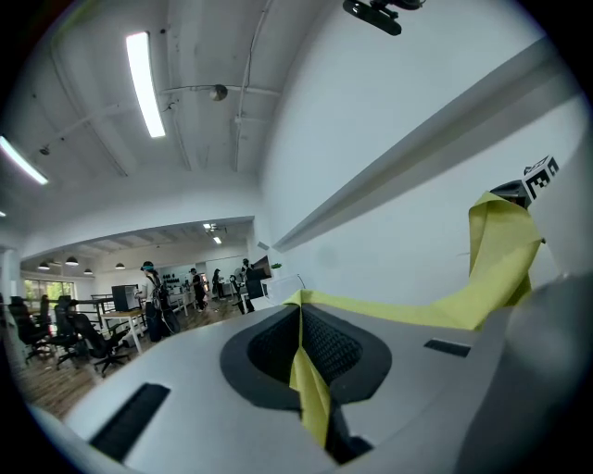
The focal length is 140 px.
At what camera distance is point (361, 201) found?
0.807 metres

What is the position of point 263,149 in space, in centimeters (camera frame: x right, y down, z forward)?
(-55.2, -140.4, 202.3)

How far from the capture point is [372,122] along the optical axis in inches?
18.88

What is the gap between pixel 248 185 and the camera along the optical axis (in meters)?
2.522

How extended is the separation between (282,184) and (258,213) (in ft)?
3.561

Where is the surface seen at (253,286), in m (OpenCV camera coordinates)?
(-0.766, 0.875, 2.284)

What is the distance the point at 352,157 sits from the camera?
626 mm

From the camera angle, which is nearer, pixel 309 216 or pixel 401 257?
pixel 401 257

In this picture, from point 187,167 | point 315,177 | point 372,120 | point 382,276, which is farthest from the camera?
point 187,167

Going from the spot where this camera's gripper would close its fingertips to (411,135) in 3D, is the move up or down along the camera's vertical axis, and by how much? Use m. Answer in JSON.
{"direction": "up", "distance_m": 0.429}

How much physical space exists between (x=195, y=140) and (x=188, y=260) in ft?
16.403

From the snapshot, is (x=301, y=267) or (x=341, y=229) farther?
(x=301, y=267)

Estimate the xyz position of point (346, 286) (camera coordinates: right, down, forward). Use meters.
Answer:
(0.380, 0.398, 1.036)

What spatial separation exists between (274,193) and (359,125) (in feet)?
4.531

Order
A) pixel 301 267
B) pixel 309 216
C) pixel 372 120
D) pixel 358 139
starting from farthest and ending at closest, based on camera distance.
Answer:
1. pixel 301 267
2. pixel 309 216
3. pixel 358 139
4. pixel 372 120

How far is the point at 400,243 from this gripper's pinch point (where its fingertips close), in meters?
0.724

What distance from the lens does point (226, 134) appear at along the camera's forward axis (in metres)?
1.753

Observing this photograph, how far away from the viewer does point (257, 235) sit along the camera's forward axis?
7.990 feet

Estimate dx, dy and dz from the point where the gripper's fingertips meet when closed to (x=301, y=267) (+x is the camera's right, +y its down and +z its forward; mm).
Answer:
(39, 335, 1610)

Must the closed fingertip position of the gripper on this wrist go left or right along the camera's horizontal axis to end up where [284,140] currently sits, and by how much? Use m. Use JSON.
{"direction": "left", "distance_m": 0.143}

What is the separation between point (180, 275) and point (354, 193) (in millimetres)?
7063

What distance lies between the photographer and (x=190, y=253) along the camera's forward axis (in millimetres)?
4919

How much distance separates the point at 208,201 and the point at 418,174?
2696mm

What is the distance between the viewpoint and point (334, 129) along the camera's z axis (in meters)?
0.695

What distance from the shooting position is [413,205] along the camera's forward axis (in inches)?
20.96

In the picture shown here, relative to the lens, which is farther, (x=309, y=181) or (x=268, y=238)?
(x=268, y=238)

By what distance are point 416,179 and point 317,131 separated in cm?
69.9
